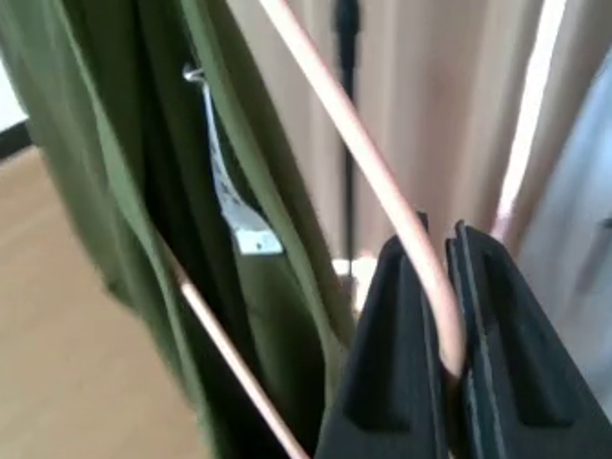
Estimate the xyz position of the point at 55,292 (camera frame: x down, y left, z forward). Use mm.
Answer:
(151, 577, 1484)

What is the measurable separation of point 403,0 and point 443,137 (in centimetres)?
20.7

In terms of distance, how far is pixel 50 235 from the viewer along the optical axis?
1606 millimetres

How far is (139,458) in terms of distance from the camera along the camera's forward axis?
3.911 ft

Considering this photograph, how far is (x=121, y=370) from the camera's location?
52.11 inches

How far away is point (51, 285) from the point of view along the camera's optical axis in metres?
1.498

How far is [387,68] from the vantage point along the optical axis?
88.8 centimetres

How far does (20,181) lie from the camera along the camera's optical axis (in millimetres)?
1742

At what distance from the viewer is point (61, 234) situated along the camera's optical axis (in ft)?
5.284

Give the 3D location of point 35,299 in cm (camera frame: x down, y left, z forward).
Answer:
(16.7, 61.9, 147.8)

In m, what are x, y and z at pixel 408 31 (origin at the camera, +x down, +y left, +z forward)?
(-0.265, -0.141, 0.805)

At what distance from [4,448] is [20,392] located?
120 millimetres

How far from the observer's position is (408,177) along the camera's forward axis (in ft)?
3.369

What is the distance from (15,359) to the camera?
1377 mm
